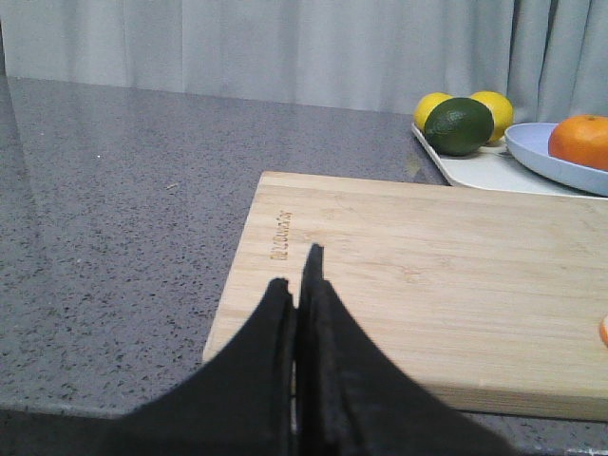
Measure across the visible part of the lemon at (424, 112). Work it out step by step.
True span: about 5.7 cm
Edge pixels: (415, 124), (441, 92)
Apparent span = sqrt((441 - 415)^2 + (124 - 92)^2) = 41 px
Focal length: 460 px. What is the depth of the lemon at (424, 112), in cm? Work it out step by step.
Distance = focal length * true span / apparent span = 460 * 5.7 / 41 = 64.0 cm
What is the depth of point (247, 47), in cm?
73.8
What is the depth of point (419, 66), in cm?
73.8
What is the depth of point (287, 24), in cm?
72.1
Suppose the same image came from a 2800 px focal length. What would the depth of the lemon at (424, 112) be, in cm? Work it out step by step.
Distance = focal length * true span / apparent span = 2800 * 5.7 / 41 = 389.3 cm
